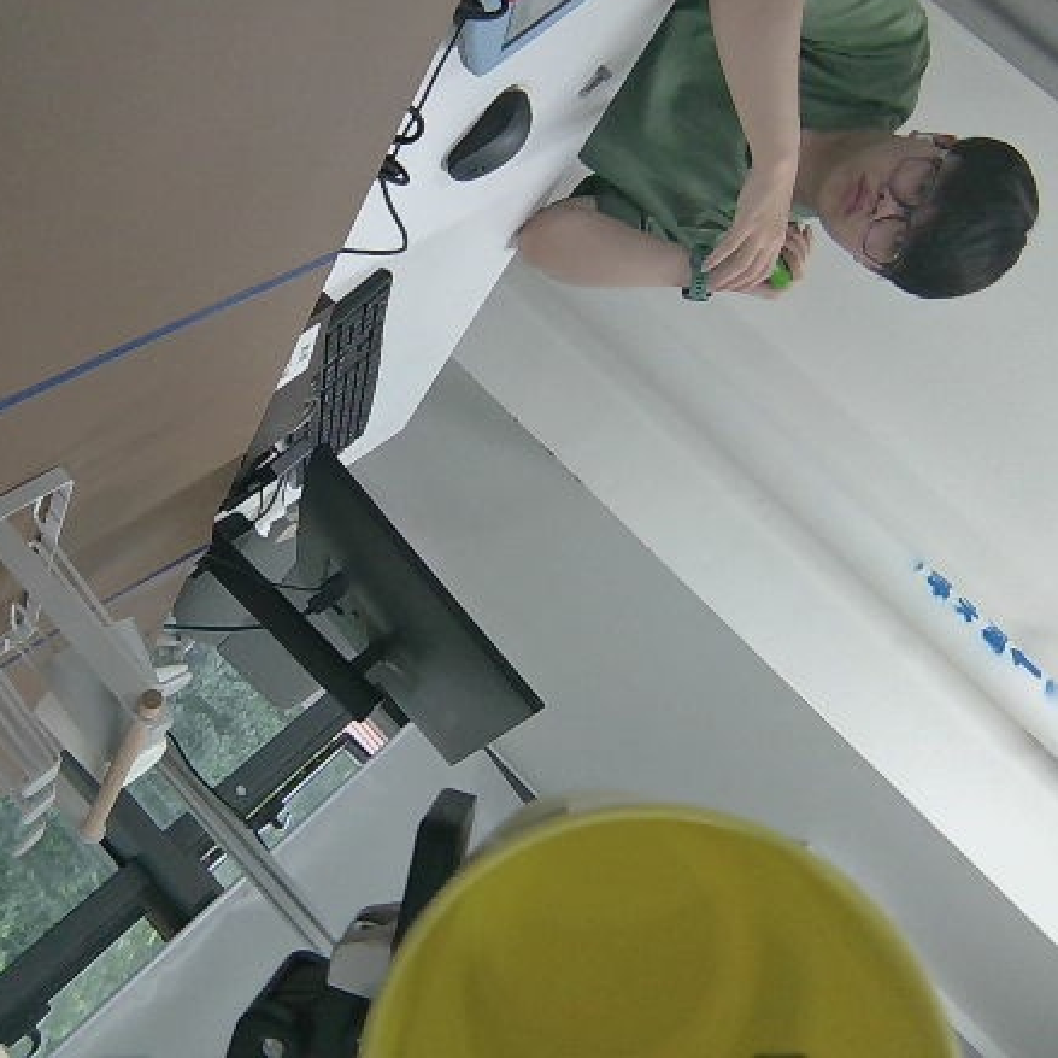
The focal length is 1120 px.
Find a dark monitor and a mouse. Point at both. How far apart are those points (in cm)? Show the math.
Dark monitor: at (420, 659), depth: about 116.3 cm
Mouse: at (500, 131), depth: about 111.0 cm
Offset across the image: about 53.7 cm
Depth offset = 116.3 - 111.0 = 5.3 cm
Total distance = sqrt(offset across the image^2 + depth offset^2) = sqrt(53.7^2 + 5.3^2) = 54.0 cm
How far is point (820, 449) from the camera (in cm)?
276.1
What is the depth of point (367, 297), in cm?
121.6
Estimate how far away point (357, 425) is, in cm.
156.1
